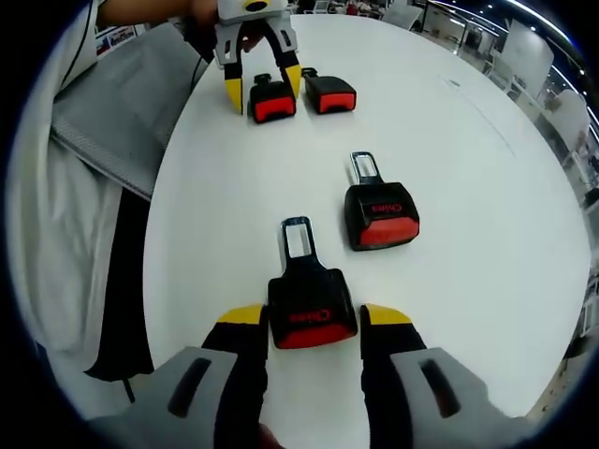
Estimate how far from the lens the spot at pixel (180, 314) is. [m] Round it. 0.12 meters
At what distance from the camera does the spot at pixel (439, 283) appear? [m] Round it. 0.13 meters
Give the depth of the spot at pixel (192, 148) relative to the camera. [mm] 201 millimeters
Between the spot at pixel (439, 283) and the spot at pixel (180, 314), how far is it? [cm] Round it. 21 centimeters
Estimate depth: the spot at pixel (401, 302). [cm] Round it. 13 centimeters
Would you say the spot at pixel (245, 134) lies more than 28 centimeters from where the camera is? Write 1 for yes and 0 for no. 0
